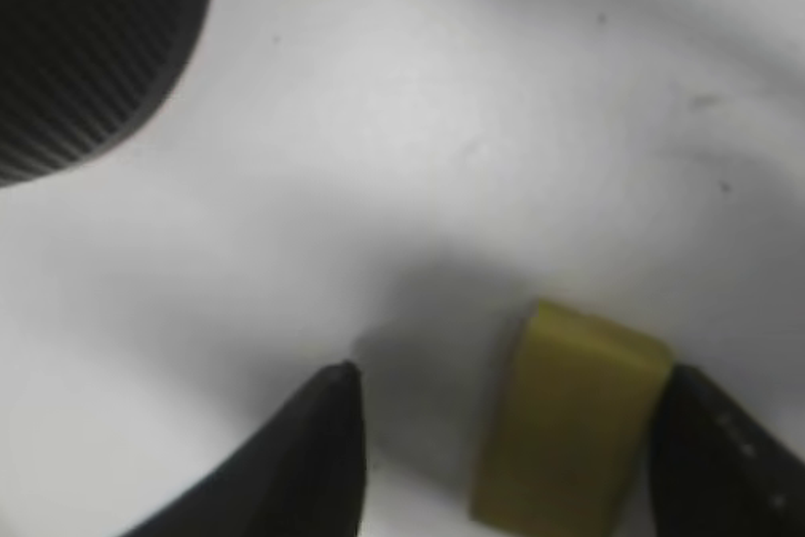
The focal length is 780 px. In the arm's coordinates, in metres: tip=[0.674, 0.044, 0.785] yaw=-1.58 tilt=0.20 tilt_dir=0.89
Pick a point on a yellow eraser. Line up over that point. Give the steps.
Yellow eraser: at (568, 440)
Spot straight below the gripper: (506, 441)
Error right in the image ≈ 0.009 m
Error up in the image ≈ 0.001 m
Image right, in the arm's axes = (cos(yaw), sin(yaw)) = (cos(-1.58), sin(-1.58)) = (-0.009, -1.000)
Image up, in the arm's axes = (-sin(yaw), cos(yaw)) = (1.000, -0.009)
Move = error right × image right + error up × image up = 0.009 × (-0.009, -1.000) + 0.001 × (1.000, -0.009) = (0.001, -0.009) m
Goal = tip + move = (0.674, 0.044) + (0.001, -0.009) = (0.675, 0.035) m
Distance to move = √(0.001² + (-0.009)²) = 0.009 m
Lined up to begin with (within 0.02 m)? 0.009 < 0.02, so yes
